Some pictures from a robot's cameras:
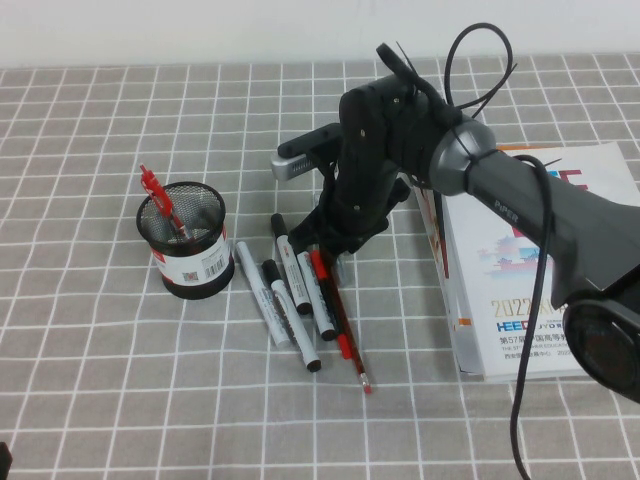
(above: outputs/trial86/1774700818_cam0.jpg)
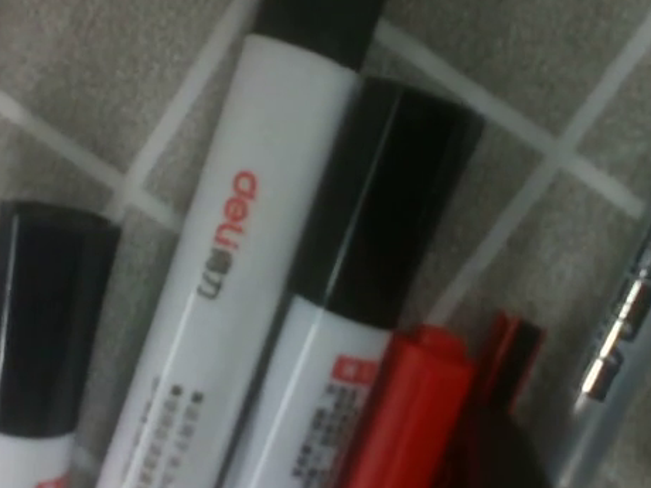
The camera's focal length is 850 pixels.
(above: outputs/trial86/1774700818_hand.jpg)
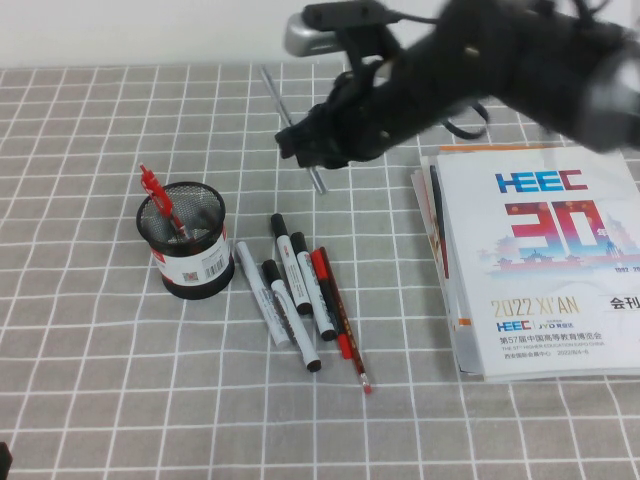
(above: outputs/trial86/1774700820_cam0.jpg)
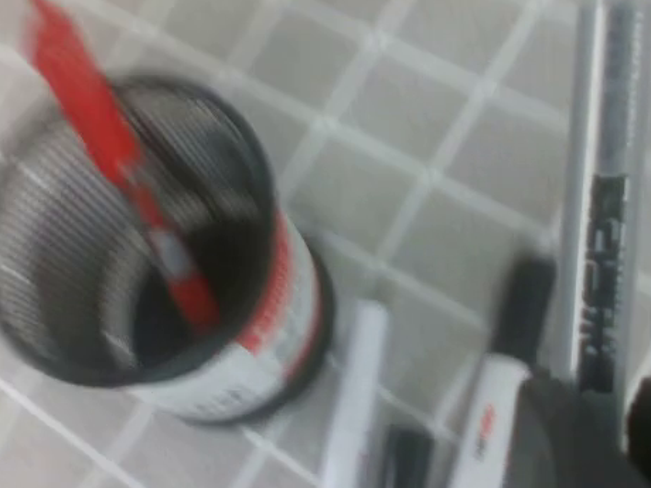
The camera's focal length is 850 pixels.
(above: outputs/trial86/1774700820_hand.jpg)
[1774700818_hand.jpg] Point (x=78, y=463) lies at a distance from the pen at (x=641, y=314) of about 84 mm.
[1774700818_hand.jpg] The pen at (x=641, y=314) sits 120 mm from the camera.
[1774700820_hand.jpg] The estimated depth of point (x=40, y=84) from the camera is 379 mm.
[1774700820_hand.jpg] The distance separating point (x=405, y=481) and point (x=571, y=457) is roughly 196 mm.
